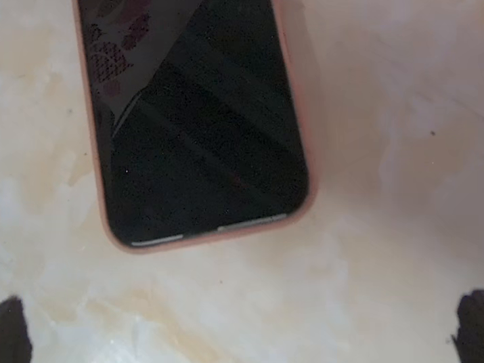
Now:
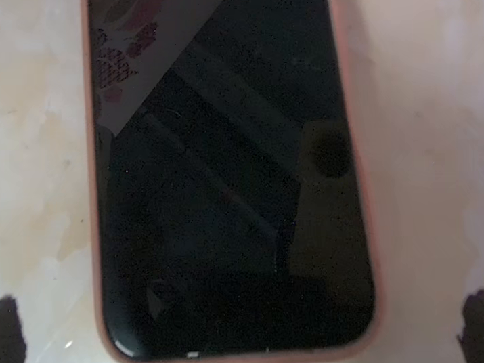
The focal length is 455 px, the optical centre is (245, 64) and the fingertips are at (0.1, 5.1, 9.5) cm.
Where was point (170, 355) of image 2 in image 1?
[162, 239]
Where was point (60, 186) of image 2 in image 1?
[66, 130]
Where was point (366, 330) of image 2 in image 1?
[304, 201]
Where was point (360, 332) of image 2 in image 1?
[300, 203]
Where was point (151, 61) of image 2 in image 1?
[146, 52]
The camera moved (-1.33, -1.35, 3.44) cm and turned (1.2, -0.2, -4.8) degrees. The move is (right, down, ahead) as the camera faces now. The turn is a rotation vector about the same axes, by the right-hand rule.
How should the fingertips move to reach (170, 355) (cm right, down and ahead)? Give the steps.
In image 1: (162, 239)
Lens distortion: small
With the camera's turn undone = (162, 239) rotated by (-1.2, 0.2, 4.8) degrees = (148, 242)
Disparity in y = 242 − 355 = -113 px
Pixels from centre = 242 − 64 = 178 px
Depth = (focal length × move down − pixels from centre × move ahead) / disparity = (455 × (-1.35) − 178 × 3.44) / (-113) = (-614.25 − 612.32) / (-113) = -1226.57 / (-113) = 10.9 cm
Right of the camera ≈ -1.8 cm
Down from the camera ≈ 6.5 cm
From the fingertips = (right, down, depth) − fingertips = (-1.8, 6.5, 10.9) − (0.1, 5.1, 9.5) = (-1.9, 1.4, 1.4) cm
If I closed now, would that point be between the fingertips? no
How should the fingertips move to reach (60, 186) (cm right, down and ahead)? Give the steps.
In image 1: (66, 130)
Lens distortion: small
With the camera's turn undone = (66, 130) rotated by (-1.2, 0.2, 4.8) degrees = (62, 124)
Disparity in y = 124 − 186 = -62 px
Pixels from centre = 124 − 64 = 60 px
Depth = (focal length × move down − pixels from centre × move ahead) / disparity = (455 × (-1.35) − 60 × 3.44) / (-62) = (-614.25 − 206.4) / (-62) = -820.65 / (-62) = 13.2 cm
Right of the camera ≈ -5.4 cm
Down from the camera ≈ 3.3 cm
From the fingertips = (right, down, depth) − fingertips = (-5.4, 3.3, 13.2) − (0.1, 5.1, 9.5) = (-5.5, -1.8, 3.7) cm
If I closed now, would that point be between the fingertips? no
